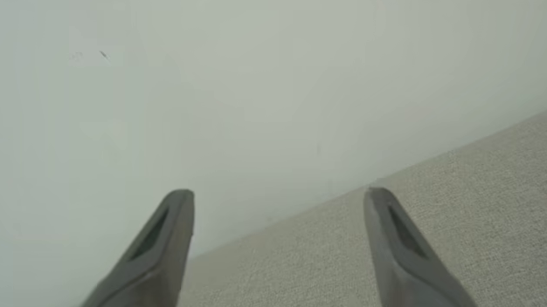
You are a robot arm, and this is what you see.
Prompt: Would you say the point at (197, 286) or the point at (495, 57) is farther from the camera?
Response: The point at (495, 57) is the farther one.

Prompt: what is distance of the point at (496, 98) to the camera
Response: It's roughly 49.5 cm from the lens.

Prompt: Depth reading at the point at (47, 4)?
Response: About 52.8 cm.

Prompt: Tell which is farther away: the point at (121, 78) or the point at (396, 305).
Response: My answer is the point at (121, 78).

